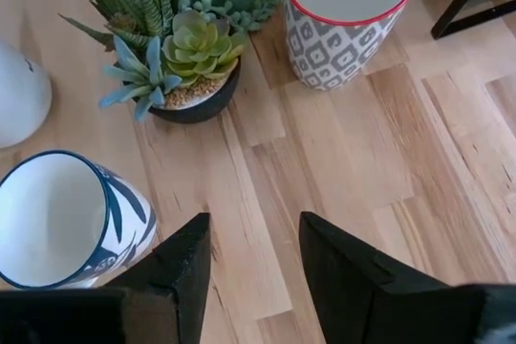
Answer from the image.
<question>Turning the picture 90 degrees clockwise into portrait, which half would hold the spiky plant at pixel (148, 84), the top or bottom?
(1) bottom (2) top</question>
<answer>2</answer>
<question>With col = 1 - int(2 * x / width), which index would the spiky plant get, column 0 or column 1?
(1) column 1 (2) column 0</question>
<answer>1</answer>
